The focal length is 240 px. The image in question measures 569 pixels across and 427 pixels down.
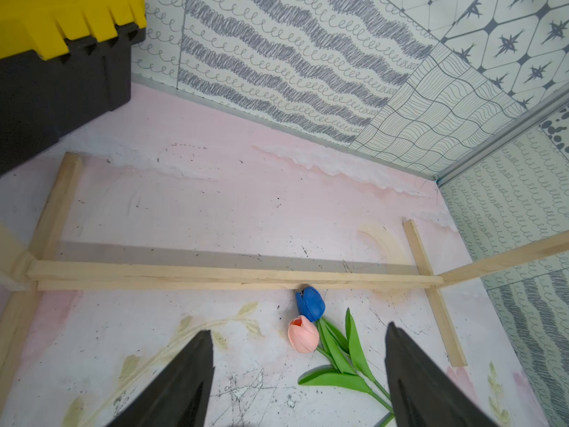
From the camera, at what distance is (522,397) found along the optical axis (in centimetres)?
45.8

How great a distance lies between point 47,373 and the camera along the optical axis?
0.734 ft

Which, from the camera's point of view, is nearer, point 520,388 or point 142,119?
point 142,119

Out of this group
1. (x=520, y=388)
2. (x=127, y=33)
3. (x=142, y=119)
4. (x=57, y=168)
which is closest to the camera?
(x=127, y=33)

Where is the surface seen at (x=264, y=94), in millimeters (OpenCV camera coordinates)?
(-39, -223, 479)

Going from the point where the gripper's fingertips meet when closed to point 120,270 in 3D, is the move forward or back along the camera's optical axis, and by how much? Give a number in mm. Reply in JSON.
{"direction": "forward", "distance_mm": 144}

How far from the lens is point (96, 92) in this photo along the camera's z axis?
309 mm

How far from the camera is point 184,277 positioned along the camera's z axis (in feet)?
0.853

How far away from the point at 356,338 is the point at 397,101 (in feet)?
1.525

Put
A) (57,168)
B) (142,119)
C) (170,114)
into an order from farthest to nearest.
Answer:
(170,114)
(142,119)
(57,168)

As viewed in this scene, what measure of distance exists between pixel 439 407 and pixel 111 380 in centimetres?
28.4

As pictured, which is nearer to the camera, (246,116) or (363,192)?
(246,116)

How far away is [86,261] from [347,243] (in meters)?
0.372

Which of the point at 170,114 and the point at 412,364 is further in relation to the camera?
the point at 170,114

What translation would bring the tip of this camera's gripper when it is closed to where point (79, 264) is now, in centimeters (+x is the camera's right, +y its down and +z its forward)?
(-19.0, -0.6, 13.3)

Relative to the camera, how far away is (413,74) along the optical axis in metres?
0.463

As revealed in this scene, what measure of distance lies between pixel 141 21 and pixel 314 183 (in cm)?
33.5

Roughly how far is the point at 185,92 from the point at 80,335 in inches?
15.27

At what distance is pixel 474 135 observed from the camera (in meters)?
0.630

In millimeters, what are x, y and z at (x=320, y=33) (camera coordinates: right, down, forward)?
(62, -282, 390)

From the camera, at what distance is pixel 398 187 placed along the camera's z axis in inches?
24.25

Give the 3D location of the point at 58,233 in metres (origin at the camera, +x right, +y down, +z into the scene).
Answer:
(-0.233, 0.019, 0.265)

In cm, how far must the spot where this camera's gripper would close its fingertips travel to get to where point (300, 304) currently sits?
24.0

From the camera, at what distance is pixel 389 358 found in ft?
0.311

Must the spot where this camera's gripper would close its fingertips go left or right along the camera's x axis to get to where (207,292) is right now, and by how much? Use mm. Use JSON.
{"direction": "left", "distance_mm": 100}

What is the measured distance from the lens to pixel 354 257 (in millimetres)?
435

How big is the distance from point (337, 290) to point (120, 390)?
28.5 centimetres
